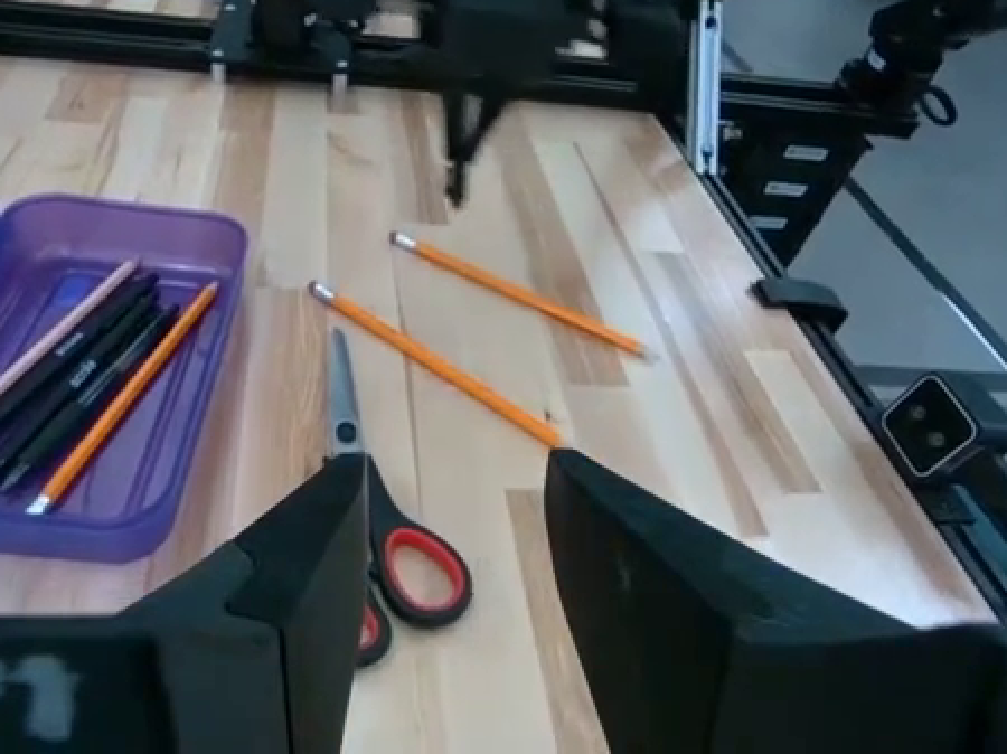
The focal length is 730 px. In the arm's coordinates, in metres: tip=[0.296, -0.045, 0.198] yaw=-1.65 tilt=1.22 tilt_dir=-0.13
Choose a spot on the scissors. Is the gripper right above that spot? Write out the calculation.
Scissors: at (392, 553)
Spot straight below the gripper: below the picture
Error right in the picture ≈ 0.012 m
Error up in the picture ≈ 0.118 m
Picture right, in the arm's axes = (cos(yaw), sin(yaw)) = (cos(-1.65), sin(-1.65)) = (-0.079, -0.997)
Picture up, in the arm's axes = (-sin(yaw), cos(yaw)) = (0.997, -0.079)
Move = error right · picture right + error up · picture up = 0.012 · (-0.079, -0.997) + 0.118 · (0.997, -0.079) = (0.117, -0.021) m
New position = tip + move = (0.296, -0.045) + (0.117, -0.021) = (0.413, -0.066) m
Length of the move = √(0.117² + (-0.021)²) = 0.119 m
Lined up (within 0.02 m)? 0.119 ≥ 0.02, so no
